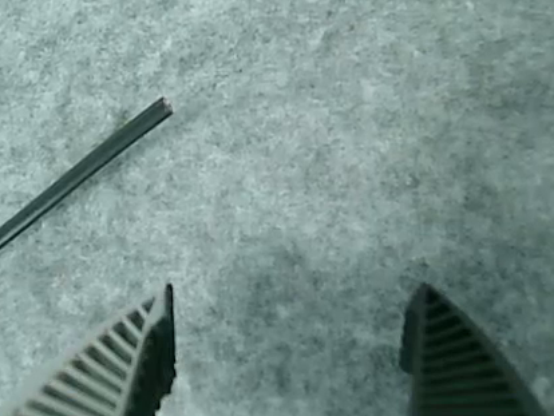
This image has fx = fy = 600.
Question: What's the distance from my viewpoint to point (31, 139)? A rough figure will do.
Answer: The image puts point (31, 139) at a depth of 0.16 metres.

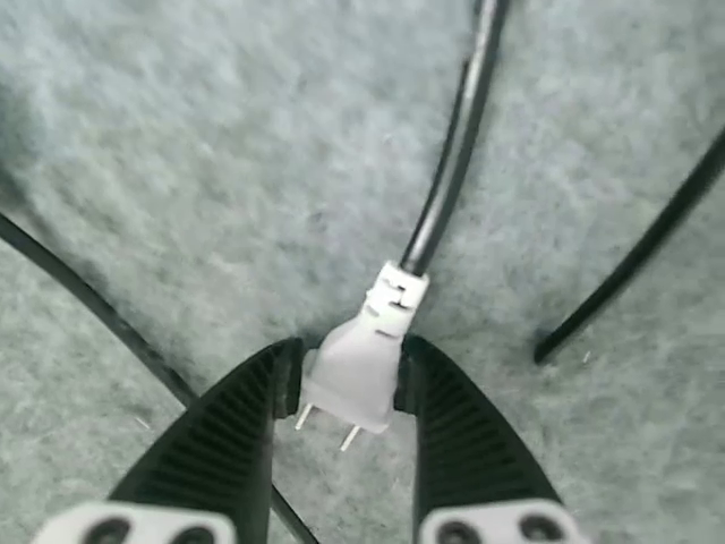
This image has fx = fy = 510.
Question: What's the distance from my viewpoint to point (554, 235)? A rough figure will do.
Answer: The image puts point (554, 235) at a depth of 0.11 metres.

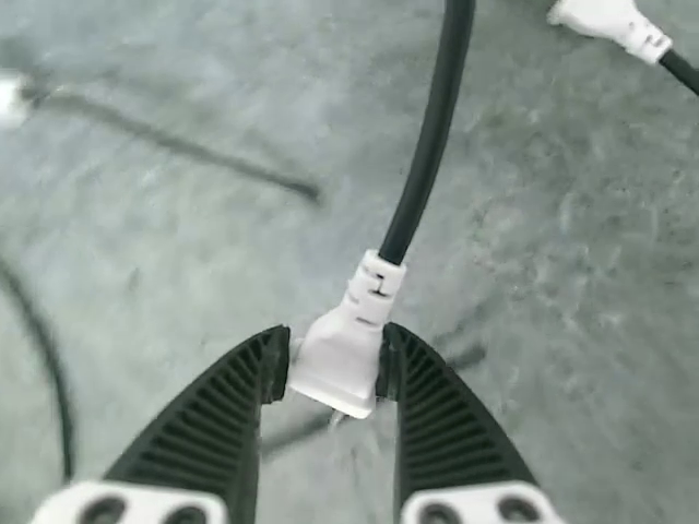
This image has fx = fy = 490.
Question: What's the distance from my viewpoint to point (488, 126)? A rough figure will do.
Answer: The image puts point (488, 126) at a depth of 0.18 metres.

